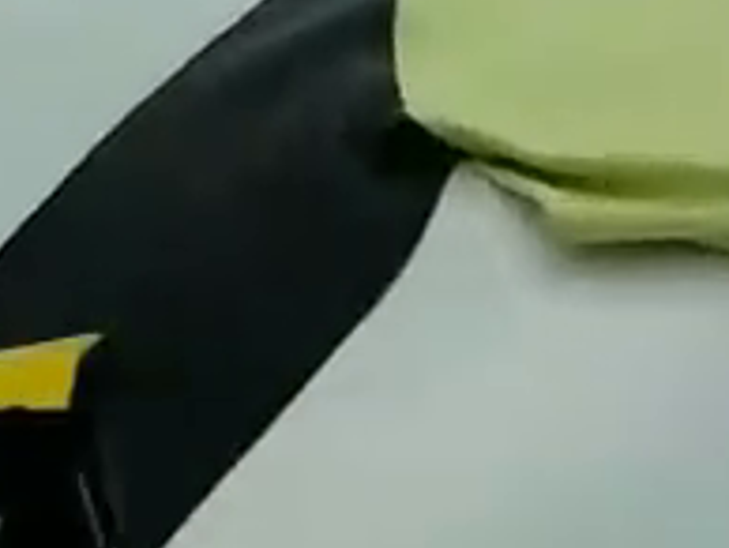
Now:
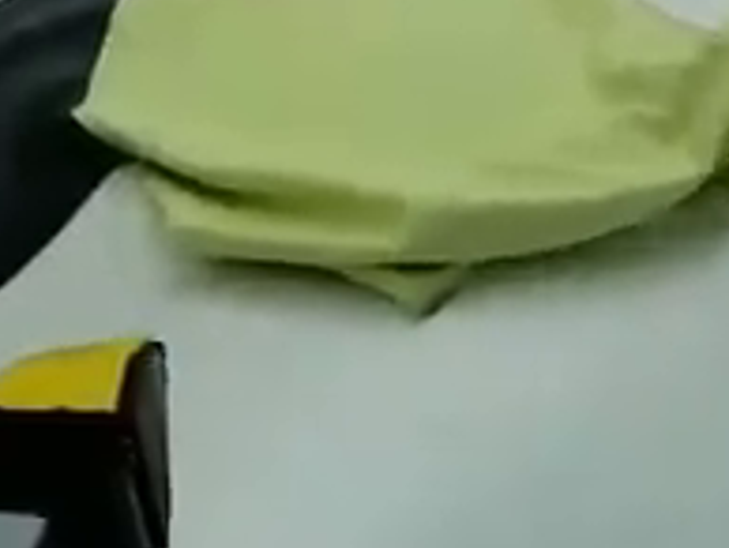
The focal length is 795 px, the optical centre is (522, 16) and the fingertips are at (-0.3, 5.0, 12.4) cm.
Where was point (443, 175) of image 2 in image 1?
out of view
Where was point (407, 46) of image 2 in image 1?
[681, 26]
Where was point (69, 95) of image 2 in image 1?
[385, 94]
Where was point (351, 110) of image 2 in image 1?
[655, 91]
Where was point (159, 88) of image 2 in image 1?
[463, 80]
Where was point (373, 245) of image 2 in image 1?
out of view
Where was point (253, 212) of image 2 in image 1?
[602, 194]
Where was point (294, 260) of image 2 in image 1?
[662, 237]
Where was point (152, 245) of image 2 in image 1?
[515, 234]
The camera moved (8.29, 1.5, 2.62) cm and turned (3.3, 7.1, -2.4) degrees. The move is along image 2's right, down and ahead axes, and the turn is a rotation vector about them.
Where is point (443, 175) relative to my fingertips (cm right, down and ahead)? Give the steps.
Same point in image 1: out of view, so can't triangulate
Depth ≈ 26.0 cm
Right of the camera = (x - centre x) · depth / focal length = (443 - 522) · 26.0 / 795 = -2.6 cm
Down from the camera = (y - centre y) · depth / focal length = (175 - 16) · 26.0 / 795 = 5.2 cm
From the fingertips = (right, down, depth) - fingertips = (-2.6, 5.2, 26.0) - (-0.3, 5.0, 12.4) = (-2.3, 0.2, 13.6) cm
Would closing now pinch that exact spot? no
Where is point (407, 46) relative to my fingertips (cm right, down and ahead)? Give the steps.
Same point in image 1: (681, 26)
Lens distortion: small
With the camera's turn undone = (681, 26) rotated by (-3.3, -7.1, 2.4) degrees = (579, 76)
Shift in x = 579 - 407 = 172 px
Pixels from centre = 579 - 522 = 57 px
Depth = (focal length · move right - pixels from centre · move ahead) / shift = (795 · 8.29 - 57 · 2.62) / 172 = (6590.55 - 149.34) / 172 = 6441.21 / 172 = 37.4 cm
Right of the camera = (x - centre x) · depth / focal length = (407 - 522) · 37.4 / 795 = -5.4 cm
Down from the camera = (y - centre y) · depth / focal length = (46 - 16) · 37.4 / 795 = 1.4 cm
From the fingertips = (right, down, depth) - fingertips = (-5.4, 1.4, 37.4) - (-0.3, 5.0, 12.4) = (-5.1, -3.6, 25.0) cm
Would closing now pinch that exact spot? no
